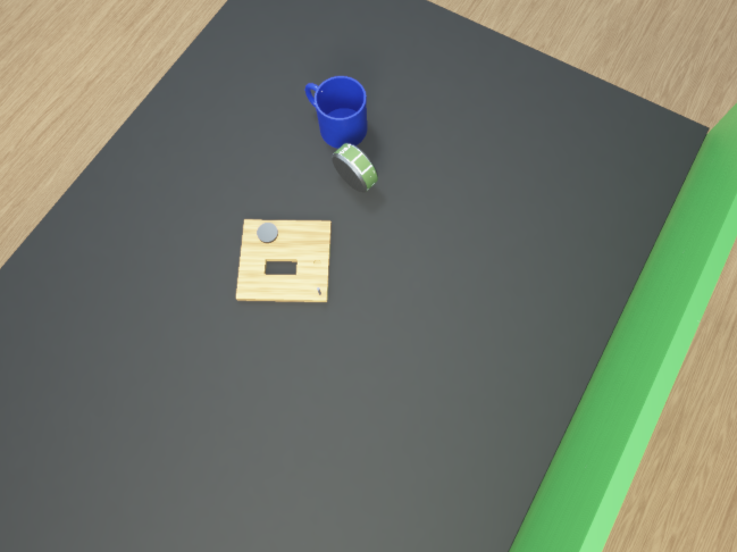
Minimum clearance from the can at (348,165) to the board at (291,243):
0.073 metres
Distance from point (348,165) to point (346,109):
0.177 metres
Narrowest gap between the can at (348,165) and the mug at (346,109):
0.024 metres
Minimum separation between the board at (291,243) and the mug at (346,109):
0.149 metres
